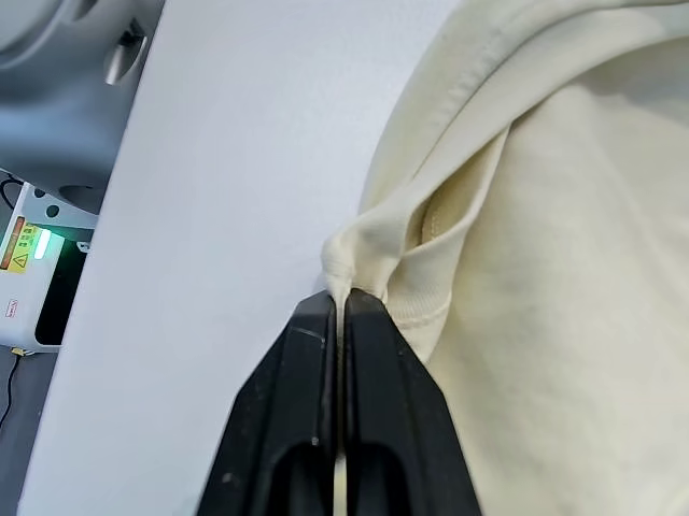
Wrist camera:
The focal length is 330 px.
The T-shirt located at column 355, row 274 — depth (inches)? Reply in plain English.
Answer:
The distance from the camera to the T-shirt located at column 355, row 274 is 3.6 in.
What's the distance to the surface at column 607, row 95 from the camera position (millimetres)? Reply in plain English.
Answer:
The camera sees the surface at column 607, row 95 at a depth of 103 mm.
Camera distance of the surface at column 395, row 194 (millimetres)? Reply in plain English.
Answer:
From the lens, the surface at column 395, row 194 is about 95 mm away.
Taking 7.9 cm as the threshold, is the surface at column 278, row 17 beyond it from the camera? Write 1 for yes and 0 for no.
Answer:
1
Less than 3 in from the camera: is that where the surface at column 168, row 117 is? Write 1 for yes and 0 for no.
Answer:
0
